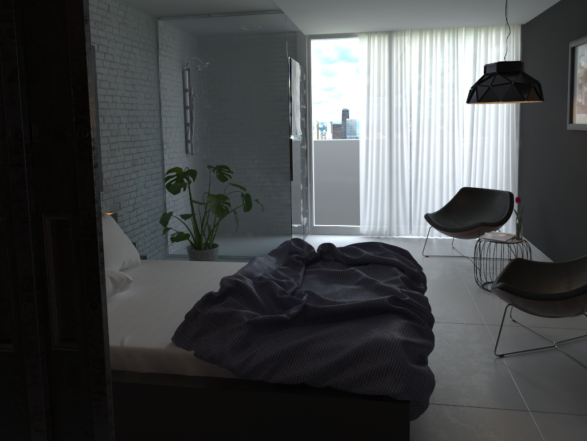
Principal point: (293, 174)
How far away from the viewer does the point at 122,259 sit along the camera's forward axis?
3.38m

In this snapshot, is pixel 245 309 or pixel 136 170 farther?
pixel 136 170

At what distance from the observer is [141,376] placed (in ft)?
7.40

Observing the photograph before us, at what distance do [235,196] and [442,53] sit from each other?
9.55 feet

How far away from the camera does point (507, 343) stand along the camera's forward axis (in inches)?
129

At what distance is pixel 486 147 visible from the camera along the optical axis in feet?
19.6

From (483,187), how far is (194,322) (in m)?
4.61

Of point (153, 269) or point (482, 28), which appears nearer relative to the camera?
point (153, 269)

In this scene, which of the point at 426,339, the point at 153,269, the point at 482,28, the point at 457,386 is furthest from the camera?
the point at 482,28

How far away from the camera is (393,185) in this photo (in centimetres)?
623

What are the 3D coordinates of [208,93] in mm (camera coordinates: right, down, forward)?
(-886, -851, 5305)

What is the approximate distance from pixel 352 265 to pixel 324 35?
12.5 feet

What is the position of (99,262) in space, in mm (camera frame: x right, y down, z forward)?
(-379, 169, 988)

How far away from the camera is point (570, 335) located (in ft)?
11.1

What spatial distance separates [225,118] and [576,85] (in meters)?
3.24

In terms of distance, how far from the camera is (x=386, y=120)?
20.2 ft

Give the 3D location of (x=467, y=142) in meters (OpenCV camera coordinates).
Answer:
(2.07, -0.39, 6.03)

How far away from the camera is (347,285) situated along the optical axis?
2846mm

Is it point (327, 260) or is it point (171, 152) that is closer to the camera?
point (327, 260)

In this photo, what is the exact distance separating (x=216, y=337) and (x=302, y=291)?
56 centimetres

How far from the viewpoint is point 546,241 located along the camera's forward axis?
493 centimetres

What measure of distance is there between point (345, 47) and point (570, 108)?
111 inches

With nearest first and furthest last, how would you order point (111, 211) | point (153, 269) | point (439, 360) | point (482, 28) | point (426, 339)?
point (426, 339) → point (439, 360) → point (153, 269) → point (111, 211) → point (482, 28)
